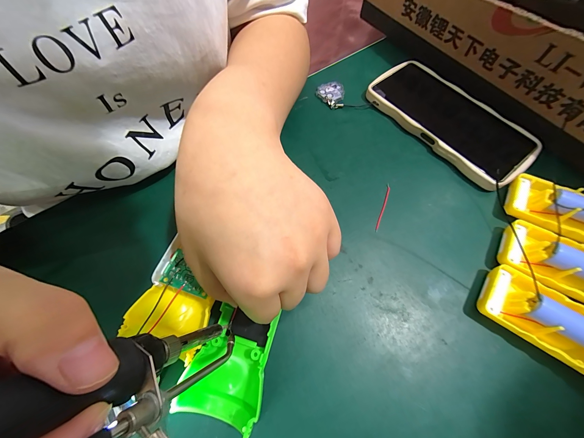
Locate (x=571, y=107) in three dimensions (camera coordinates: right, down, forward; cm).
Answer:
(24.1, -9.7, 21.4)

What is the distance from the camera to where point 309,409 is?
0.164 m

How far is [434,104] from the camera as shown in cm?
32.9

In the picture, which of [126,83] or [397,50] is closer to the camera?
[126,83]

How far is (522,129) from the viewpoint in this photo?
247 millimetres

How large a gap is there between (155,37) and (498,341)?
0.312m

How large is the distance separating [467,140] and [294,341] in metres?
0.304

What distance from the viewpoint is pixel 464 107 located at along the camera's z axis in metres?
0.283

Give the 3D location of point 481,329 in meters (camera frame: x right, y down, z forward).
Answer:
(0.141, 0.082, 0.184)

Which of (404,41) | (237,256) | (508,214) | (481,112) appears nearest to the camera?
(237,256)

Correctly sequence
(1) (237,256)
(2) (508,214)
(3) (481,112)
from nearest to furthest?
(1) (237,256), (2) (508,214), (3) (481,112)

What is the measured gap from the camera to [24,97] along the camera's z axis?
129 millimetres

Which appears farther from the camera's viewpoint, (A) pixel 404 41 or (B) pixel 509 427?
(A) pixel 404 41

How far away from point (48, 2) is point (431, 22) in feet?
1.069

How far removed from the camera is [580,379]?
0.545ft

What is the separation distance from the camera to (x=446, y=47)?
271mm

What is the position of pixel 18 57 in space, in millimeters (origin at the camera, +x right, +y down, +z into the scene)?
(-132, -78, 119)

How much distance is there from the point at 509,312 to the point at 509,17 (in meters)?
0.247

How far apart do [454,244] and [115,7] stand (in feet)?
0.926

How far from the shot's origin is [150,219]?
21.7 centimetres

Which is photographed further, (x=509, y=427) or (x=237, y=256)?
(x=509, y=427)

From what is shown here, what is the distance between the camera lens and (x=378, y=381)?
169 millimetres

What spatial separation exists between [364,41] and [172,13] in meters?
0.414
